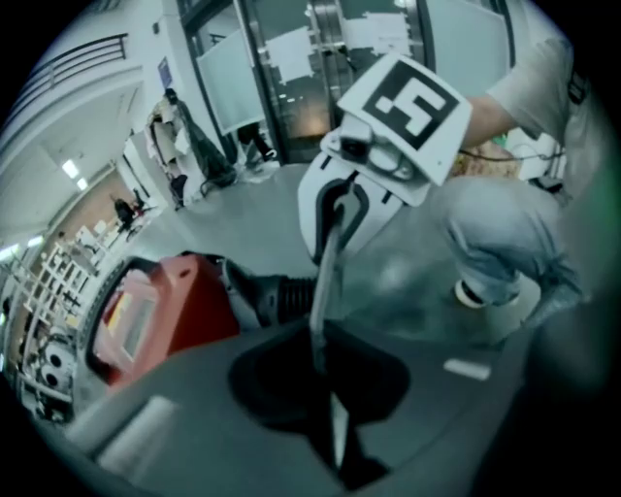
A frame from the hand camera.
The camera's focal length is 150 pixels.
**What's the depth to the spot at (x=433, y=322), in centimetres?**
38.2 centimetres

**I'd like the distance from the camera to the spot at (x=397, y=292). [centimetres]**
48.1 centimetres

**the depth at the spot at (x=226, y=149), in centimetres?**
182.0 centimetres

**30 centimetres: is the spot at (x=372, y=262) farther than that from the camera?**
yes

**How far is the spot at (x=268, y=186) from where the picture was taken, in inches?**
52.6 inches

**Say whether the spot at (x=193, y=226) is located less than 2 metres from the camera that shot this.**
yes

